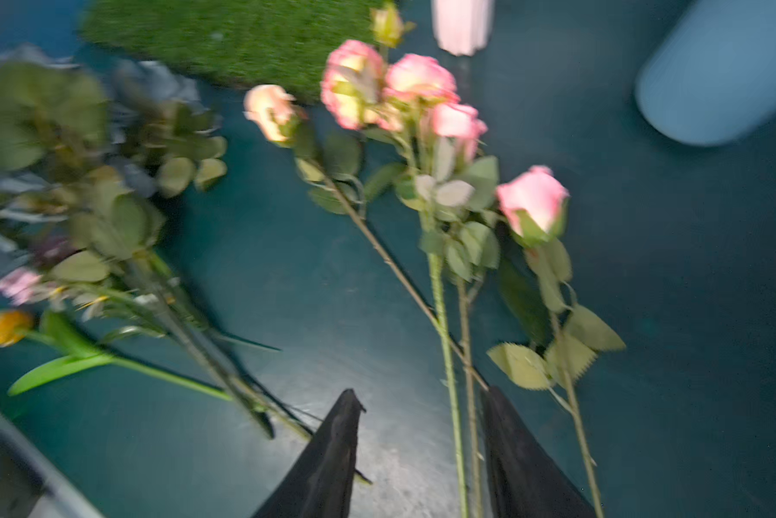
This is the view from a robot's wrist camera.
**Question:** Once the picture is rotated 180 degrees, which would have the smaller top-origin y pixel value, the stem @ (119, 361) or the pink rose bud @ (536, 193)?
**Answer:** The stem

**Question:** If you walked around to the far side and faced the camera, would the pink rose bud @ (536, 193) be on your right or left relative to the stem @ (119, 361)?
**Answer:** Left

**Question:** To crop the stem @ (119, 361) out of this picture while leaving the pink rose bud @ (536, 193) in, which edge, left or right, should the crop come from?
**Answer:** Left

